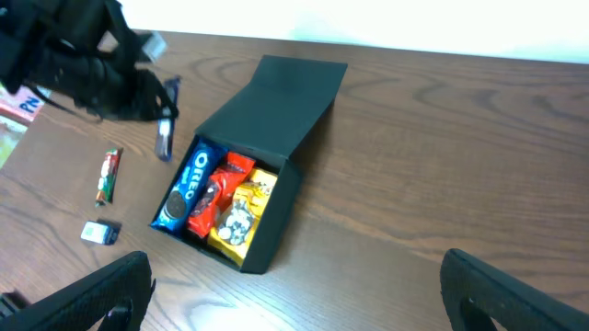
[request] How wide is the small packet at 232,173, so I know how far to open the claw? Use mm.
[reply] roughly 49mm
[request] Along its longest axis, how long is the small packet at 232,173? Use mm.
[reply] roughly 151mm
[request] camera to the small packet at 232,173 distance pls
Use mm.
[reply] roughly 520mm
